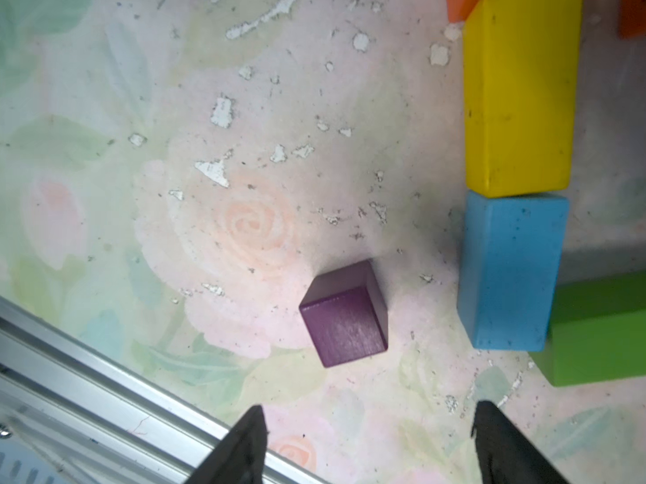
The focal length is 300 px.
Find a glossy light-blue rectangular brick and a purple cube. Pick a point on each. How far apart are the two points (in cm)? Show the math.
Glossy light-blue rectangular brick: pixel (515, 227), depth ≈ 10.6 cm
Purple cube: pixel (344, 310), depth ≈ 11.8 cm
Offset in the image plane ≈ 6.8 cm
Depth offset = 11.8 - 10.6 = 1.2 cm
Distance = sqrt(offset in the image plane^2 + depth offset^2) = sqrt(6.8^2 + 1.2^2) = 6.9 cm
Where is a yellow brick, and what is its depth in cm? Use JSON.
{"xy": [521, 29], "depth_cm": 9.0}
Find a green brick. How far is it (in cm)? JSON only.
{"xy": [633, 325], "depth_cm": 11.5}
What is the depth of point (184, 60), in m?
0.121
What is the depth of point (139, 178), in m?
0.136
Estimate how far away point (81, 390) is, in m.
0.173
